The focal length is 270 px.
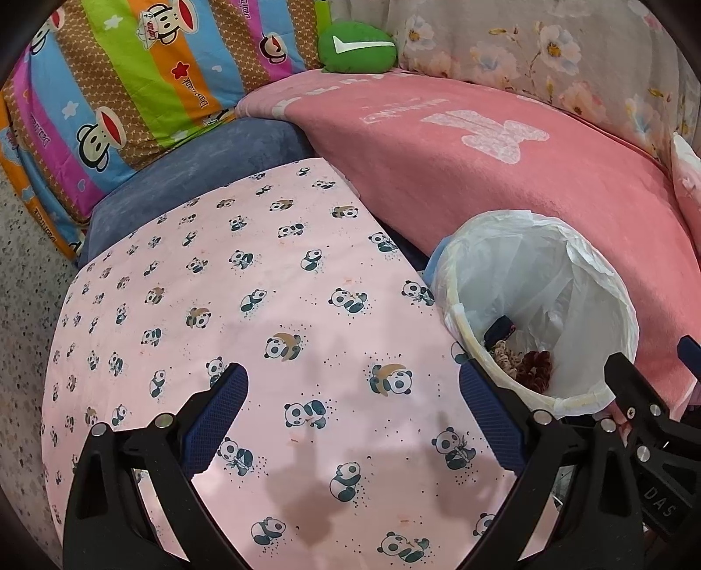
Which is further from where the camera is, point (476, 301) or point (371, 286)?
point (476, 301)

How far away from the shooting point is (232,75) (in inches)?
28.13

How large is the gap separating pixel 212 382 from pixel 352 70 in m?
1.243

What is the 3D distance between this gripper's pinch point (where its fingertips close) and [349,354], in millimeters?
103

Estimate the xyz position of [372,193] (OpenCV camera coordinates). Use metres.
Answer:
(0.047, -0.208, 0.586)

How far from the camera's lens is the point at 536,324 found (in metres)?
0.369

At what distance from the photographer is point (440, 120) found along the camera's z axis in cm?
44.8

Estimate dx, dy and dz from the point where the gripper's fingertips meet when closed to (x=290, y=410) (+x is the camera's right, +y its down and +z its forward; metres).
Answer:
(-0.050, 0.070, 0.073)

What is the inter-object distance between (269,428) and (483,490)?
0.181 metres

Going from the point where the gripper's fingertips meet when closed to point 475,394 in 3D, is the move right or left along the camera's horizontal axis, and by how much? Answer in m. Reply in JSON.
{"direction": "right", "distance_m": 0.051}

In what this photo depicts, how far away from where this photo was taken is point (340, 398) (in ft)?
0.679

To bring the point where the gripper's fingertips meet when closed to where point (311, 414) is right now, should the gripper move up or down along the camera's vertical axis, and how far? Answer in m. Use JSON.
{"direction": "down", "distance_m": 0.070}

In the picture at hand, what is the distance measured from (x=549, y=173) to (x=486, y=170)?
117mm

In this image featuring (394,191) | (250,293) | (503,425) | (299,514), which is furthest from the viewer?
(394,191)

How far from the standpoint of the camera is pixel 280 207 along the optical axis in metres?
0.379

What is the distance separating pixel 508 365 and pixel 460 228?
0.230 m

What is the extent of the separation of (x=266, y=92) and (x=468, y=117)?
0.766 meters

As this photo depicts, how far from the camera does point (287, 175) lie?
446 millimetres

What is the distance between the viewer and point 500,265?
0.354 metres

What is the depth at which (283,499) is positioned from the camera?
156 mm

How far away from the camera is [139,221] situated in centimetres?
50.0

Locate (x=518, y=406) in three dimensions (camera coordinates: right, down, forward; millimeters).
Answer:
(57, 42, 73)

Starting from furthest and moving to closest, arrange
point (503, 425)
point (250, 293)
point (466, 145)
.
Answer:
point (466, 145) > point (250, 293) > point (503, 425)

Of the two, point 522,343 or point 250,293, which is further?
point 522,343

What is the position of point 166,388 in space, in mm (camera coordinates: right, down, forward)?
(-195, 109, 219)

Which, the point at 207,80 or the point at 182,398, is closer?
the point at 182,398

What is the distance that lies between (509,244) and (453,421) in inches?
10.01
